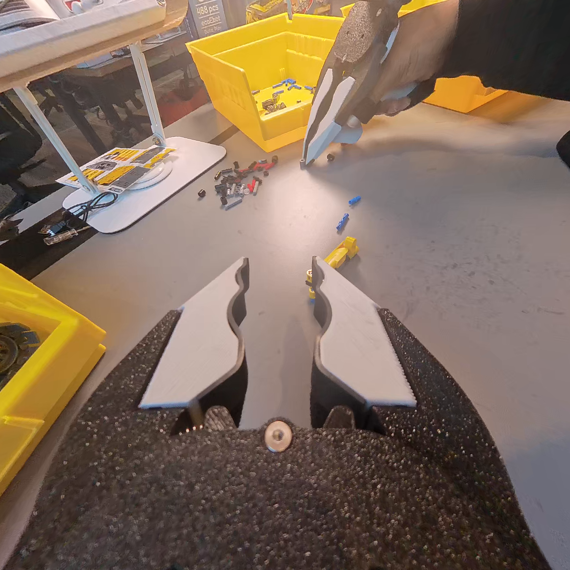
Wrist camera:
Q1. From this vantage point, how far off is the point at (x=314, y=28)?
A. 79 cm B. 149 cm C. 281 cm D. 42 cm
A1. D.

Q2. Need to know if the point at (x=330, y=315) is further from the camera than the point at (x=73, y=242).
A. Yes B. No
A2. B.

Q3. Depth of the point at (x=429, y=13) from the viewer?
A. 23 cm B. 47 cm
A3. A.

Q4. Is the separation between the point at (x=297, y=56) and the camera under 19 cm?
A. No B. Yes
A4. A.

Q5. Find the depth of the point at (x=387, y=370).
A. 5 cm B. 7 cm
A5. B.

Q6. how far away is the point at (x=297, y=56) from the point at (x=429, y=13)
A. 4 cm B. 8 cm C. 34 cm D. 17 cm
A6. C.

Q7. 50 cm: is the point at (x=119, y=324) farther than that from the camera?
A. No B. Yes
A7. A.

